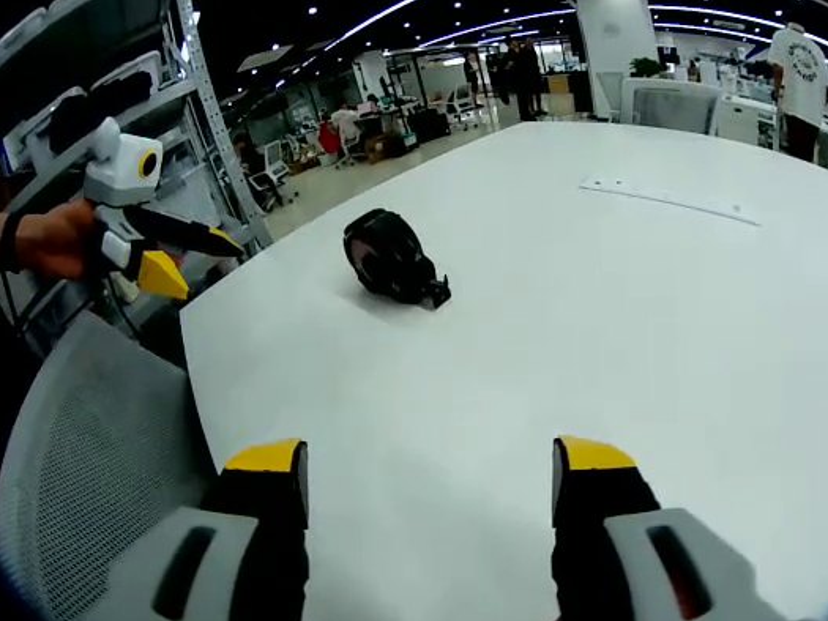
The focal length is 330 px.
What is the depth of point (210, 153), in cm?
102.2
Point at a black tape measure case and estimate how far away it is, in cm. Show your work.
Location: (384, 249)
Opposite edges: (360, 218), (419, 301)
Size in the image = √((419 − 360)² + (301 − 218)²) = 102 px
True size ≈ 10.1 cm
Distance from the camera = focal length × true size / size in the image = 330 × 10.1 / 102 = 32.7 cm
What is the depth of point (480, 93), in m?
5.201
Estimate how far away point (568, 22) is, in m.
3.941
